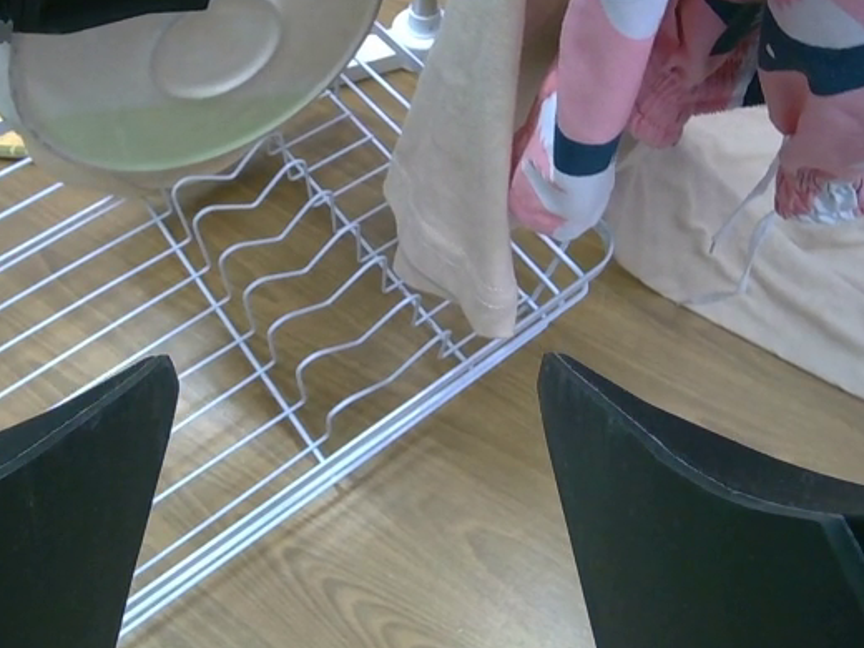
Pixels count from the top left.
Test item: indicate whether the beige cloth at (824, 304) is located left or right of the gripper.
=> right
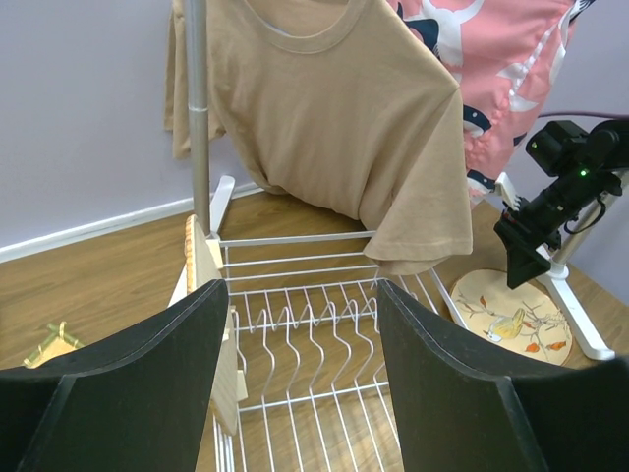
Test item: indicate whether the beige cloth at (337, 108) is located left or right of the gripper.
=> right
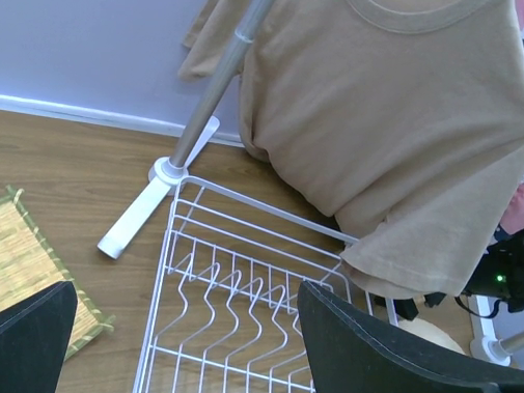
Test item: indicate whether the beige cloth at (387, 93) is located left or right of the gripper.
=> right
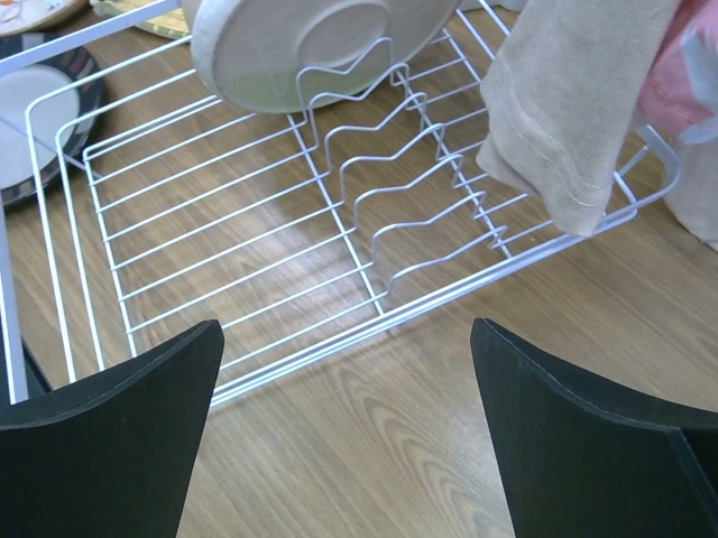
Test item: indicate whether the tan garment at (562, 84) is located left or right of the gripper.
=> right
